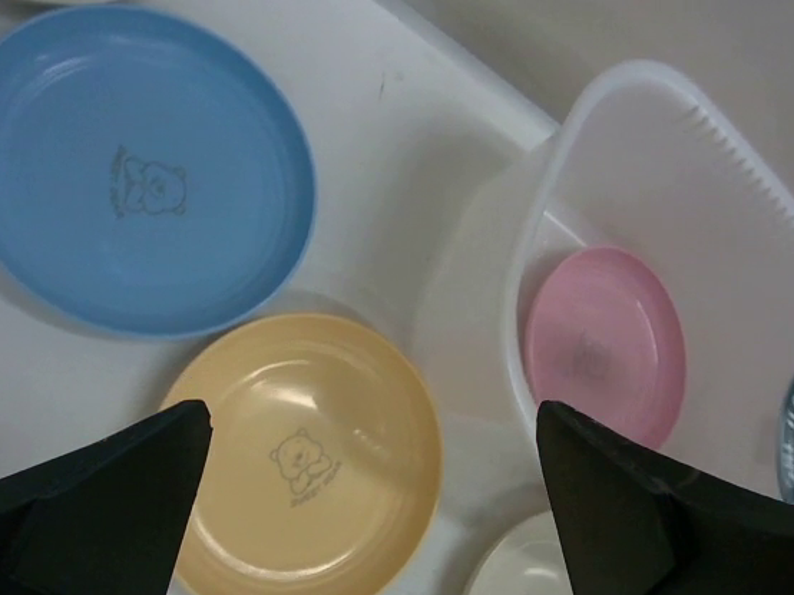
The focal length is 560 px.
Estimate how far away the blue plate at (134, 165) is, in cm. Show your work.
Real span ≈ 19.3 cm
Edges: (22, 281), (245, 58)
Span in pixels = √((245 - 22)² + (281 - 58)²) = 315 px
Distance from the camera = focal length × real span / span in pixels = 560 × 19.3 / 315 = 34.3 cm
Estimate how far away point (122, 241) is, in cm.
33.3
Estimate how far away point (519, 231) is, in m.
0.307
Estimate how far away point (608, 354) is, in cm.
51.9
